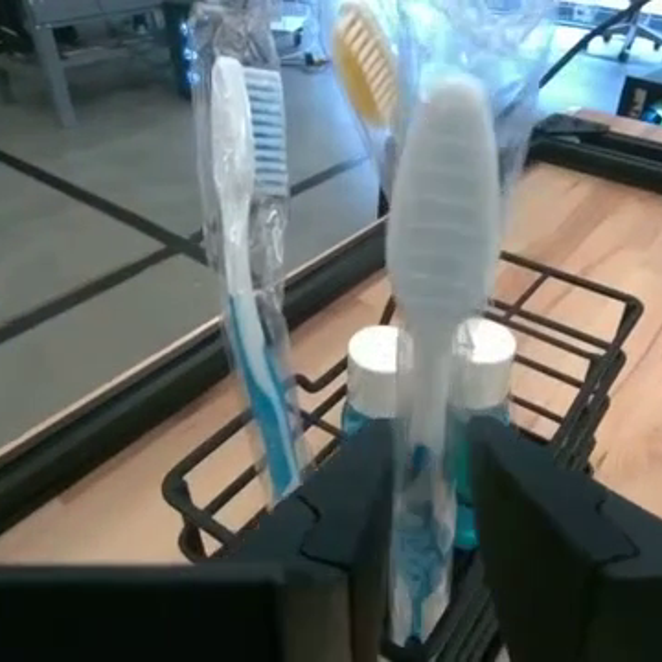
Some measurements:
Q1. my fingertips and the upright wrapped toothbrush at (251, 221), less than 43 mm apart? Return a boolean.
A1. False

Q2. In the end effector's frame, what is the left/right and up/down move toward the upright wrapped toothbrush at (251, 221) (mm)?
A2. Left 41 mm, up 33 mm

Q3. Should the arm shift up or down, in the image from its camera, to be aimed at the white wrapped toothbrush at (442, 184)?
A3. Up

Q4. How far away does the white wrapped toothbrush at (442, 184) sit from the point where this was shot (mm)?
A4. About 86 mm

